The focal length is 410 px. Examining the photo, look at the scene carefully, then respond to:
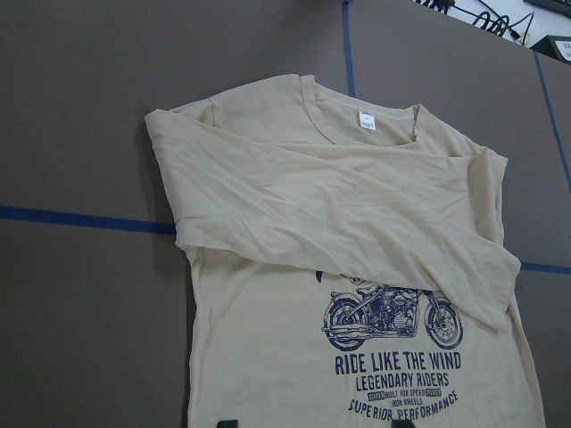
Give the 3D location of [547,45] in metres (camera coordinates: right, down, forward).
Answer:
(0.548, -0.360, 0.864)

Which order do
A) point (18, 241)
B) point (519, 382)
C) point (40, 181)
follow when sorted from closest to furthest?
point (18, 241) → point (40, 181) → point (519, 382)

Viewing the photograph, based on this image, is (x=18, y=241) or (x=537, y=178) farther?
(x=537, y=178)

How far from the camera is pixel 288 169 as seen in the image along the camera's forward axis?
42.9 centimetres

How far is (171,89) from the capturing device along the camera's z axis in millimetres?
410

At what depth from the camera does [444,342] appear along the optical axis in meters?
0.447

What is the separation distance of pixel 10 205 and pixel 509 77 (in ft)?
2.338

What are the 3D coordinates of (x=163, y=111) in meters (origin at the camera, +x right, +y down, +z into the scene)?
(-0.113, -0.097, 0.383)

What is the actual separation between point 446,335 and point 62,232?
390 millimetres

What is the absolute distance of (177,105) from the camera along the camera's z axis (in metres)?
0.408

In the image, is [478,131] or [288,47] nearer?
[288,47]

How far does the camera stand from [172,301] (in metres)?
0.344

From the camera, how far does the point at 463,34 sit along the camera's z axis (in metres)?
0.659

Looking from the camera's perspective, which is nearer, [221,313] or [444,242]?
[221,313]

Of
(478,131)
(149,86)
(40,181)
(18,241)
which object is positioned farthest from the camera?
(478,131)

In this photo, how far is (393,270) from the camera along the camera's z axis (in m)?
0.444

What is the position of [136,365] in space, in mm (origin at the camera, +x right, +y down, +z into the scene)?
(-114, 114, 318)

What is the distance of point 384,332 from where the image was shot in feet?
1.375

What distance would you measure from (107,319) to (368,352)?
24.0 cm

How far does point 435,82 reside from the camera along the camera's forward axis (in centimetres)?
58.9

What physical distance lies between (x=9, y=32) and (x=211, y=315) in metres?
0.304

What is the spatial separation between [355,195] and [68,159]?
0.924 ft

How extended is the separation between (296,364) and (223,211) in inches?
5.93
